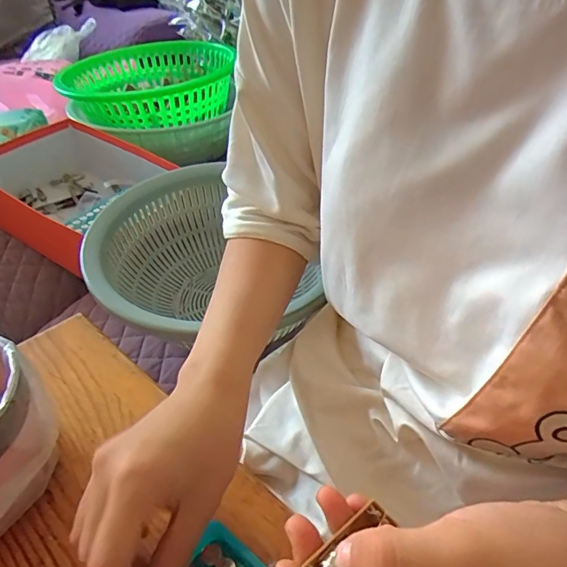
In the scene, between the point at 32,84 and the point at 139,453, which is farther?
the point at 32,84

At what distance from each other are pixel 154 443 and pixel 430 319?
0.152 meters

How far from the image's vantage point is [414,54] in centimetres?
20.0

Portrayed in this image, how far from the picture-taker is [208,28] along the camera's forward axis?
90.3 cm

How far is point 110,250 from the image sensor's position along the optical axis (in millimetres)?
516

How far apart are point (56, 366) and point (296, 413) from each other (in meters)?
0.203

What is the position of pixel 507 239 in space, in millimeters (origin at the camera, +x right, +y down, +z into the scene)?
(96, -19, 201)

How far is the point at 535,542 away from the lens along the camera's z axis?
0.521 feet

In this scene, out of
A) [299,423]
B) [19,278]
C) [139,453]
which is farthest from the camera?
[19,278]

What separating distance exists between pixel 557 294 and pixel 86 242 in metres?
0.435

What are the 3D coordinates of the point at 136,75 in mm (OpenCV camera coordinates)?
(-289, -409, 923)

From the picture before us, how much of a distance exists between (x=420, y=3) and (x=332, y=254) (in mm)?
135

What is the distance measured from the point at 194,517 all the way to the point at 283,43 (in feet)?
0.855

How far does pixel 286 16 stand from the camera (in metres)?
0.253

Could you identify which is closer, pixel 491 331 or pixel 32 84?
pixel 491 331

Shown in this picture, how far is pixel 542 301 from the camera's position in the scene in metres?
0.189

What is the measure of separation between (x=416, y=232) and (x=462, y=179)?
35 mm

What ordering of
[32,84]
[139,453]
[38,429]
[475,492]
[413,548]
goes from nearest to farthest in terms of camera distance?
[413,548]
[139,453]
[475,492]
[38,429]
[32,84]

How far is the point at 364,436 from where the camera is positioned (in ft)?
0.997

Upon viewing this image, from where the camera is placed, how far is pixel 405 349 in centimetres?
25.6

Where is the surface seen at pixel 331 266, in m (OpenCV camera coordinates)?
(0.030, -0.010, 0.291)

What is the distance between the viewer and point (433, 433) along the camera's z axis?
0.267m
